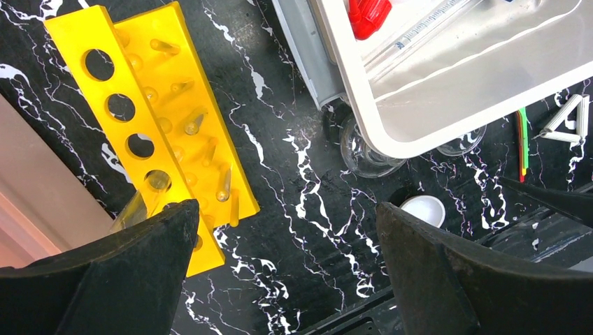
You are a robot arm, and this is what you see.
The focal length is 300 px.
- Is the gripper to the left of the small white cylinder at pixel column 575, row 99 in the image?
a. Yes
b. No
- a. Yes
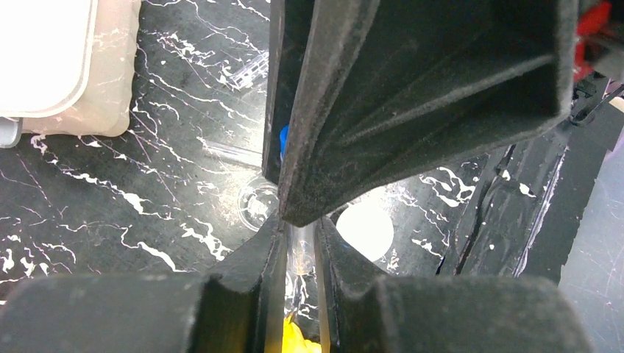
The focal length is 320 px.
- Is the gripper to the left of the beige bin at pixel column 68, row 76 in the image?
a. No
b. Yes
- a. No
